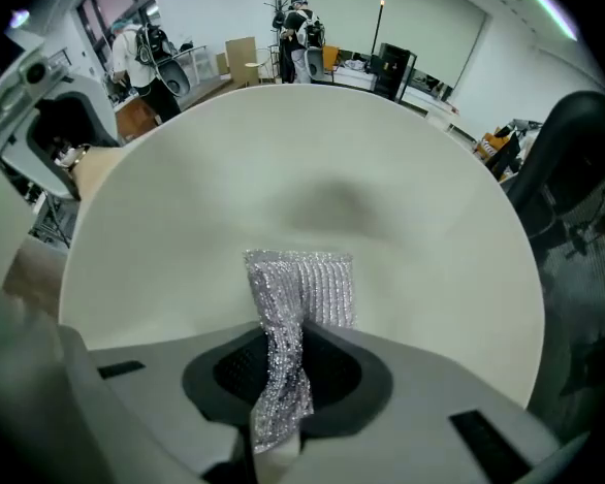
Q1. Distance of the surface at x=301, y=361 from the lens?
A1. ~9.1 cm

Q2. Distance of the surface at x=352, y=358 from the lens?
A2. ~5.8 cm

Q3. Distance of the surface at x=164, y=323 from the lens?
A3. ~12.3 cm

